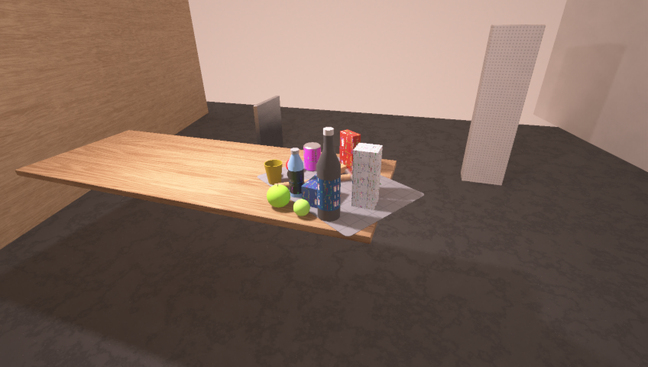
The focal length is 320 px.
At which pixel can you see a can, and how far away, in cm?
[311,155], 133.7 cm

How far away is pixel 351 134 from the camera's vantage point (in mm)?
1301

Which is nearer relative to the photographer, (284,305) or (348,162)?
(348,162)

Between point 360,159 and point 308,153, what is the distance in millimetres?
366

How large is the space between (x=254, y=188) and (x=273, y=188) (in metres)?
0.19

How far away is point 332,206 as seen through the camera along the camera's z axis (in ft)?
3.29

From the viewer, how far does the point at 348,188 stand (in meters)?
1.23

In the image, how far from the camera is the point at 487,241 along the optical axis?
7.662 ft

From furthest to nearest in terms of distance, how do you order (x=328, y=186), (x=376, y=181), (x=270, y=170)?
(x=270, y=170), (x=376, y=181), (x=328, y=186)

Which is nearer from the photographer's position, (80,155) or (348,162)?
(348,162)

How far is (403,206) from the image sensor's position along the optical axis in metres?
1.11

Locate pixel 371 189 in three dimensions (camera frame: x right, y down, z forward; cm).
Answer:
(16.0, 2.2, 105.6)

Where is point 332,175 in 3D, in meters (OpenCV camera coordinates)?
(0.027, -0.024, 0.955)

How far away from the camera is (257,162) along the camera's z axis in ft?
4.84

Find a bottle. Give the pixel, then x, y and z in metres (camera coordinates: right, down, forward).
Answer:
[328, 180], at (0.015, -0.010, 0.960)

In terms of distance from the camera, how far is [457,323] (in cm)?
171.0

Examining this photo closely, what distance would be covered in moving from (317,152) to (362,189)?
0.35m

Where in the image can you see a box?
(366,175)

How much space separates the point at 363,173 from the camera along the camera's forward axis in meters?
1.04

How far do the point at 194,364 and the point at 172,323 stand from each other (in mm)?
310
